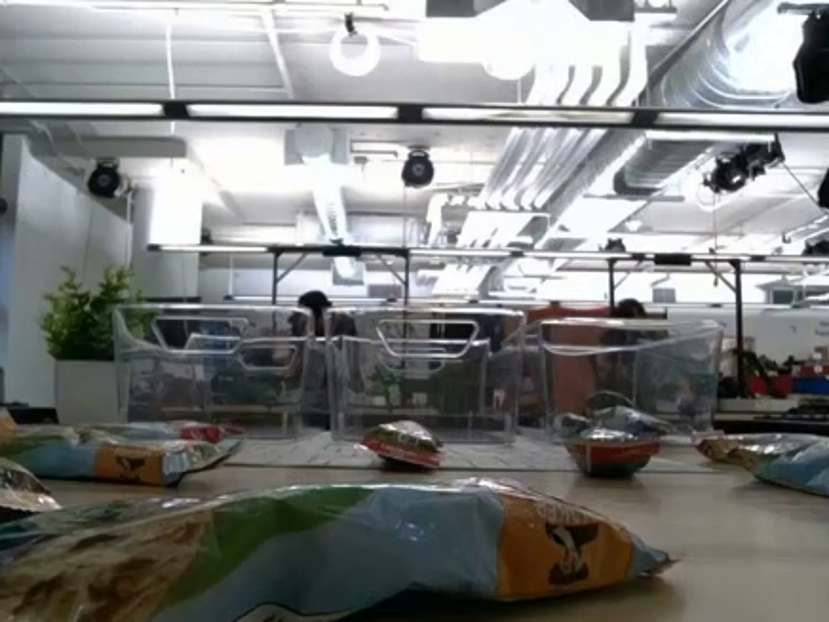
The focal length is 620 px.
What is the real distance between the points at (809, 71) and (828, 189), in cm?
10.6
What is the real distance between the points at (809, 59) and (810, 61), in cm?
0.2
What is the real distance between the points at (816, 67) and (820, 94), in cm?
2.4
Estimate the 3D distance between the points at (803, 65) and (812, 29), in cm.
2.3
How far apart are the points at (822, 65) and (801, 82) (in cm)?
1.8
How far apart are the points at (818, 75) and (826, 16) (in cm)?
4.2
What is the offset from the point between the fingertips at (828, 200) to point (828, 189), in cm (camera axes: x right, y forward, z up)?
-0.1, -0.2, 0.6
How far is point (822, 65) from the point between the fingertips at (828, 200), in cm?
10.8
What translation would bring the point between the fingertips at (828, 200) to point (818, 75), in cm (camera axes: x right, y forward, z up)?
2.6, 4.5, 9.6
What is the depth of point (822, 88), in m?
0.430
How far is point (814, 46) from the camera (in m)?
0.407
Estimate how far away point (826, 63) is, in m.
0.413
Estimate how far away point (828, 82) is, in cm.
42.4
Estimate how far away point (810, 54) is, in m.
0.409
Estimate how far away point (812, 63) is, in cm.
41.7
